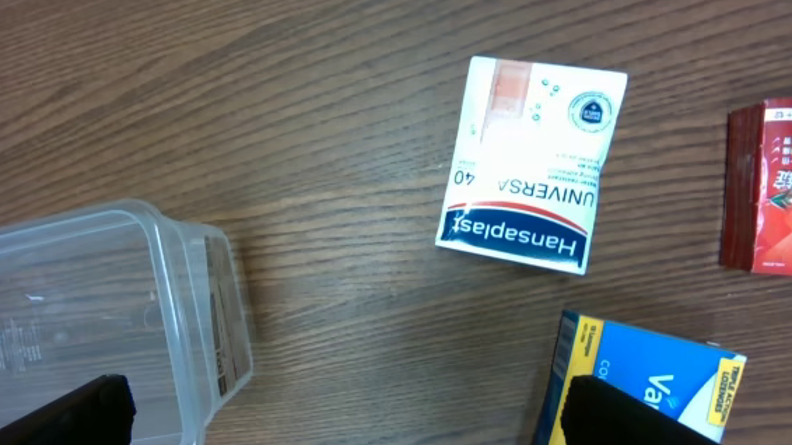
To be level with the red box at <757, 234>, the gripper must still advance 5.4 in.
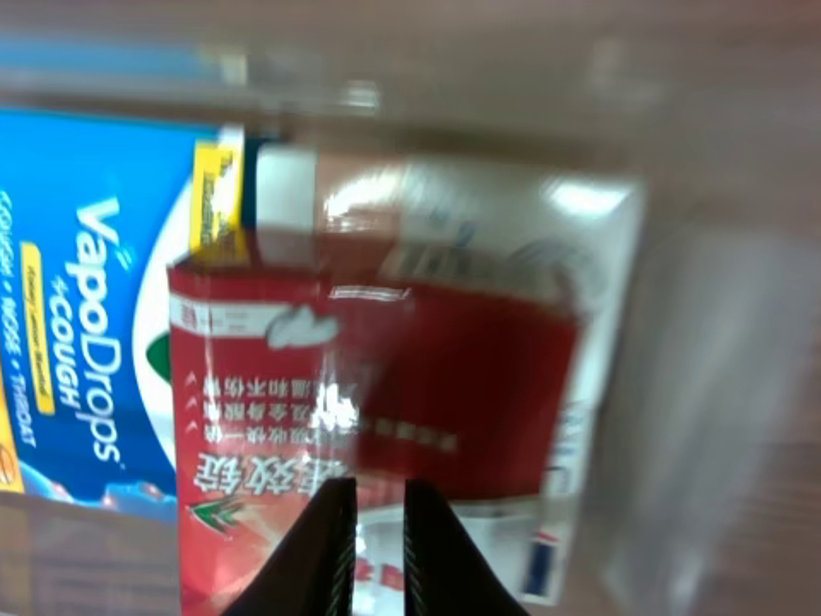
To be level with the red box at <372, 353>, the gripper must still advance 0.3 in.
